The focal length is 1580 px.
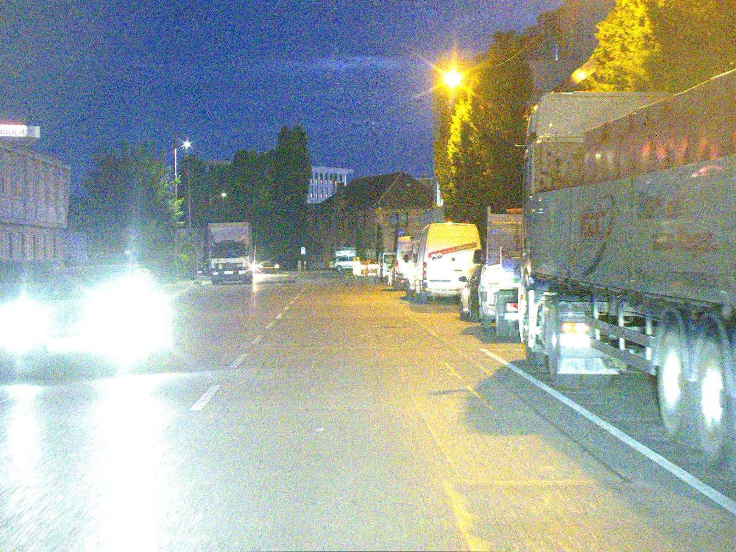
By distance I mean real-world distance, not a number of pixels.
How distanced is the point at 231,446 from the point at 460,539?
422 cm

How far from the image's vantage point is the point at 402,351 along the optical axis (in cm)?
2426

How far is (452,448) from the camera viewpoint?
12570 millimetres

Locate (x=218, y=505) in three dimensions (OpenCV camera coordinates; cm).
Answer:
(-91, 138, 956)

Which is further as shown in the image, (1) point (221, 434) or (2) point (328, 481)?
(1) point (221, 434)

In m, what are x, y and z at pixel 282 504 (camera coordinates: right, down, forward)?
(-0.52, 1.37, 9.53)

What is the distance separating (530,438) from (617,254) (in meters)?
2.81

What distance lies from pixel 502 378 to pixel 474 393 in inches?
76.6

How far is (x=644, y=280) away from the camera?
14.0m

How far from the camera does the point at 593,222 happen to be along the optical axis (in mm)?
16740

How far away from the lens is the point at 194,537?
8488 millimetres

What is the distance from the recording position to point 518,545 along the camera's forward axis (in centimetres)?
836

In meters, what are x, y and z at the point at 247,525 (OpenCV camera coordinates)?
(-0.68, 1.39, 8.83)

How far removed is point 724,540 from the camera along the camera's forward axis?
8.63m

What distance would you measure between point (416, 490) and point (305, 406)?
5.51 m

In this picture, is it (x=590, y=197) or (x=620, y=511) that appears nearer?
(x=620, y=511)

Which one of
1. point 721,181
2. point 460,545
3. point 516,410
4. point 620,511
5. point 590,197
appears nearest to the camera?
point 460,545

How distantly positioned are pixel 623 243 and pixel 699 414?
3.18 meters

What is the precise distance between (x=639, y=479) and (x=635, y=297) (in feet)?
14.4

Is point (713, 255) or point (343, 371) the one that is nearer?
point (713, 255)

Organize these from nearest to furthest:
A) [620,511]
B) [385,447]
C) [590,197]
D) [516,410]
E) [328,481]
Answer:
[620,511]
[328,481]
[385,447]
[516,410]
[590,197]

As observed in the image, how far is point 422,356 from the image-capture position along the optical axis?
75.4 feet

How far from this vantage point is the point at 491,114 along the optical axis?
6458cm
